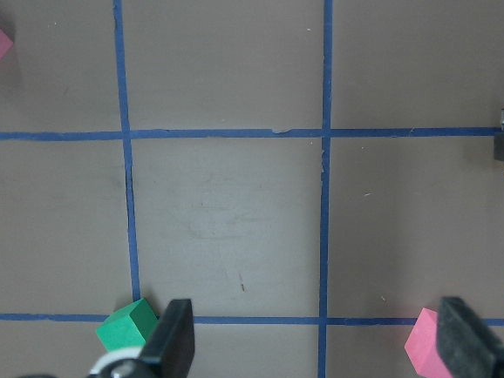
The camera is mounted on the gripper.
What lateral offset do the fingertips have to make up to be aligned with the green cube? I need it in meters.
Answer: 0.203 left
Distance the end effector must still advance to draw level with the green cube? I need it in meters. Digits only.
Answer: 0.287
